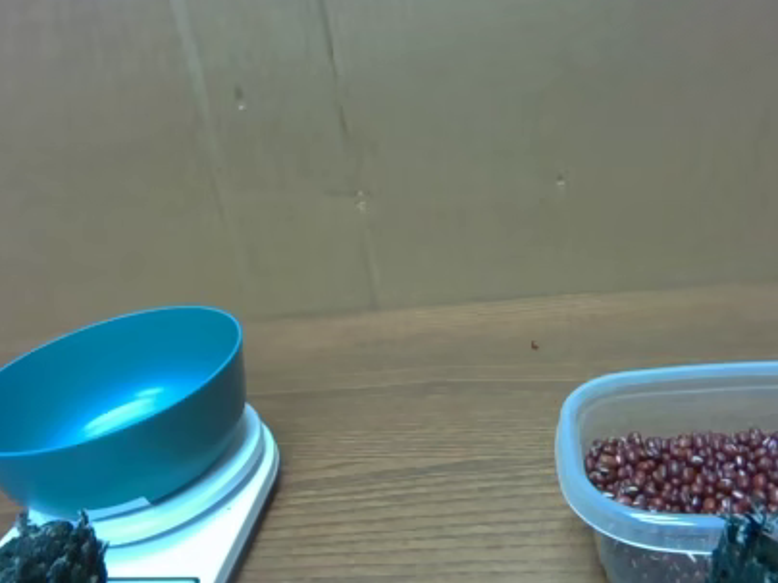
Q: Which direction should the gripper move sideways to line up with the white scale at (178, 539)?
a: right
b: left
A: b
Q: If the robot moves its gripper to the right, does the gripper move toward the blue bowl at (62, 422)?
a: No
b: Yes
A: a
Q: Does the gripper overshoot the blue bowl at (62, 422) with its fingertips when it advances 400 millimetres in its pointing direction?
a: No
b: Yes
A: b
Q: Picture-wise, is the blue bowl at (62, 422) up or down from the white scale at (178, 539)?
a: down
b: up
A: b
